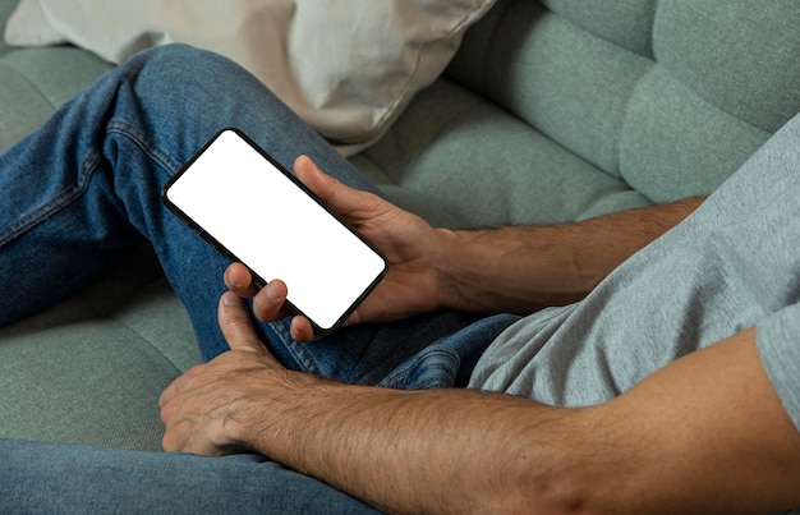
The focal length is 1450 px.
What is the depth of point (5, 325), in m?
1.04
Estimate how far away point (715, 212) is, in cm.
82.7
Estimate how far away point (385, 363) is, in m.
0.95
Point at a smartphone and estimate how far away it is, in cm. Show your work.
Pixel: (275, 228)
Opposite edges: (191, 161), (362, 299)
Span in the image = √((362 − 191)² + (299 − 161)²) = 220 px
True span ≈ 14.2 cm
Depth = focal length × true span ÷ span in the image = 1450 × 14.2 ÷ 220 = 93.6 cm
